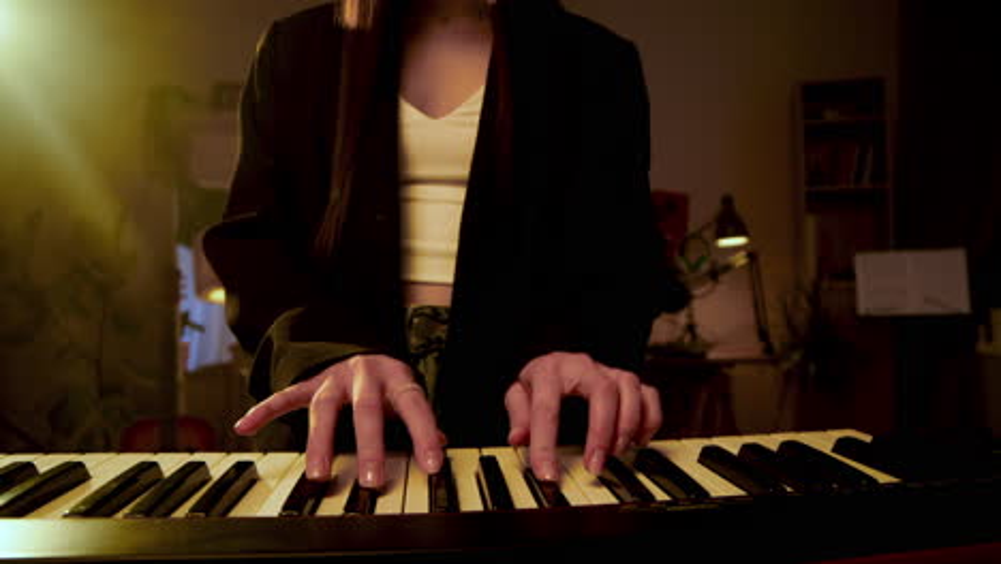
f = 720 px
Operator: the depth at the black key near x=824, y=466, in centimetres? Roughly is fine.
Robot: 40
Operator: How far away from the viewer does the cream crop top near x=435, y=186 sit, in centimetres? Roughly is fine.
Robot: 72
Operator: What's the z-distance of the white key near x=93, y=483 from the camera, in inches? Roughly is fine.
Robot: 16
